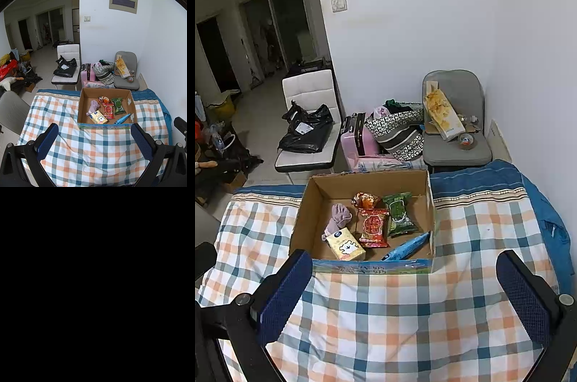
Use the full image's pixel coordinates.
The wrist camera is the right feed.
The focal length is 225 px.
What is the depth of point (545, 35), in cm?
49.8
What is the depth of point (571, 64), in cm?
41.8
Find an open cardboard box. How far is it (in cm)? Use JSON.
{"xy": [304, 211], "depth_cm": 54.7}
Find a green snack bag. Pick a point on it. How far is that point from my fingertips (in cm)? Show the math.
Where the fingertips would meet: pixel (404, 248), depth ≈ 12.9 cm
Green snack bag: pixel (400, 214), depth ≈ 56.4 cm
Ahead = object depth - fingertip depth = 56.4 - 12.9 = 43.5 cm
Right of the fingertips ≈ -0.7 cm
Down from the fingertips ≈ 3.2 cm
Distance = √(ahead² + right² + down²) = √(43.5² + (-0.7)² + 3.2²) = 43.6 cm
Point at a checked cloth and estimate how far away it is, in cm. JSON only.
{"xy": [405, 321], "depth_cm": 44.0}
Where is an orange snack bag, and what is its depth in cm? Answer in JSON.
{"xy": [365, 200], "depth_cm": 60.8}
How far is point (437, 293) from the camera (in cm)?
47.6
